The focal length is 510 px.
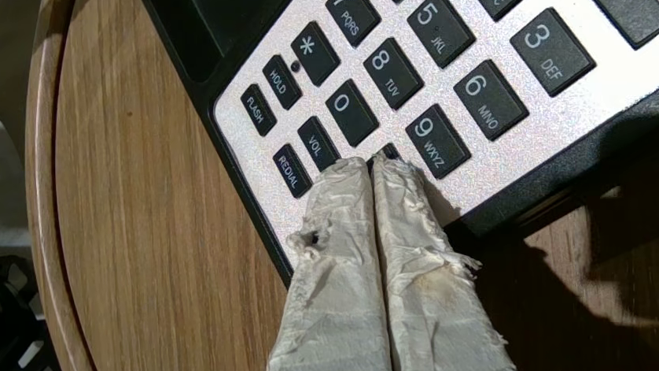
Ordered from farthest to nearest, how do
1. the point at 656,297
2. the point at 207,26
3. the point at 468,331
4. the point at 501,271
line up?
the point at 207,26 → the point at 501,271 → the point at 656,297 → the point at 468,331

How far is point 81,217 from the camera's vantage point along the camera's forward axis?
265 millimetres

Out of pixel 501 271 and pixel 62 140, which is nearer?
pixel 501 271

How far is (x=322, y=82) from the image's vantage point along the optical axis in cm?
14.4

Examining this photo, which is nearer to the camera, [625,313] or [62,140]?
[625,313]

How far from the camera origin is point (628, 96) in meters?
0.098

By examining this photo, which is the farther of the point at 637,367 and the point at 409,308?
the point at 637,367

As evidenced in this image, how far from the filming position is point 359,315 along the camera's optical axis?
81mm

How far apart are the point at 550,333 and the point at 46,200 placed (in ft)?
0.856

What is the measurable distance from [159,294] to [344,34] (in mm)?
156

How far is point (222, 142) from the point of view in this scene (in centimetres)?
16.8

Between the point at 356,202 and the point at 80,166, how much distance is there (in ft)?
0.693

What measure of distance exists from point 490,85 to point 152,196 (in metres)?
0.171

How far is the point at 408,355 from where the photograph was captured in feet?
0.251

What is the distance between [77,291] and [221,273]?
0.104 metres

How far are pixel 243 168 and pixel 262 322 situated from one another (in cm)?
7.0

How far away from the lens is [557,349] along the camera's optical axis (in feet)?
0.476

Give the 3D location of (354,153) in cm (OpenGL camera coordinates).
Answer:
(0.6, 0.8, -13.9)

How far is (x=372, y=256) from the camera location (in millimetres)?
93

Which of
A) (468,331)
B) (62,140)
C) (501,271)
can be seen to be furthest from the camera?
(62,140)

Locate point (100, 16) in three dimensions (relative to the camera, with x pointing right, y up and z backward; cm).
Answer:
(-11.5, 8.4, -25.3)

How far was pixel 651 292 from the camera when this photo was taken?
0.132m

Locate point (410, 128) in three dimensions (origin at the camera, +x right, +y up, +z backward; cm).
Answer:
(2.0, 1.4, -12.8)
